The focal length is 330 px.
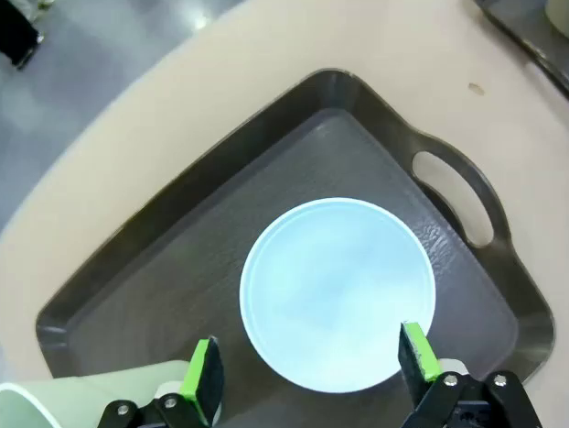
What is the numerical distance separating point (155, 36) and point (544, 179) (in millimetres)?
1718

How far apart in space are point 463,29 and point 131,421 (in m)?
0.378

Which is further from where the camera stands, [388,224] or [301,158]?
[301,158]

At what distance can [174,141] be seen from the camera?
0.294 metres

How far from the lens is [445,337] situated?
0.697 feet

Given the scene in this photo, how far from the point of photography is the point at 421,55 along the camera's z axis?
26.5 centimetres

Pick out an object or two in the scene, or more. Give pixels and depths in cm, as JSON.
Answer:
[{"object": "light blue bowl", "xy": [337, 291], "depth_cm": 18.5}]

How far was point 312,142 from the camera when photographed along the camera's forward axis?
264 millimetres

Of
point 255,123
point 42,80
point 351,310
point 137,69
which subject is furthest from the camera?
point 42,80

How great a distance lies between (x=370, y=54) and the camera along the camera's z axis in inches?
10.79

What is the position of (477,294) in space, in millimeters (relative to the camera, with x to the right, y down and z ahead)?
(144, 59, 213)

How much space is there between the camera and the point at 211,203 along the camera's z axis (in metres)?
0.270

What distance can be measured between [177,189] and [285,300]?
130mm

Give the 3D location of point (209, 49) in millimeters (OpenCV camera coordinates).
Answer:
(-78, -171, 311)

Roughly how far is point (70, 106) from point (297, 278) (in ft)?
6.024

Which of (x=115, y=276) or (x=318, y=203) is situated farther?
(x=115, y=276)

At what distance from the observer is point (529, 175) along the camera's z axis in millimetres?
225

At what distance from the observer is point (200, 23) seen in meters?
1.369
